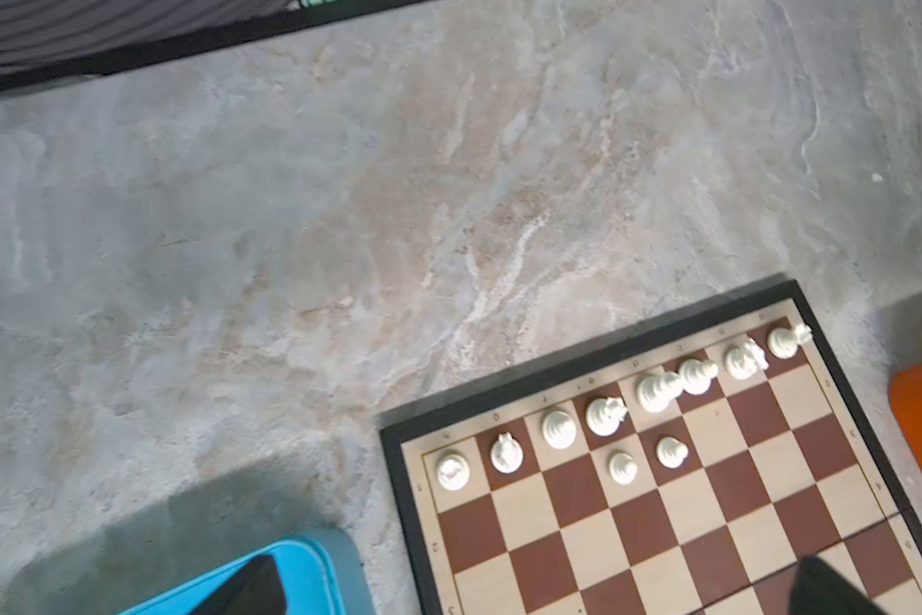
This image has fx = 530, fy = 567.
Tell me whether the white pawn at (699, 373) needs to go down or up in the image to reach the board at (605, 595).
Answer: down
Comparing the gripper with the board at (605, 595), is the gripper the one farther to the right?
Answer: nope
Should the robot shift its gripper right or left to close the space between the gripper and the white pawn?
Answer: right
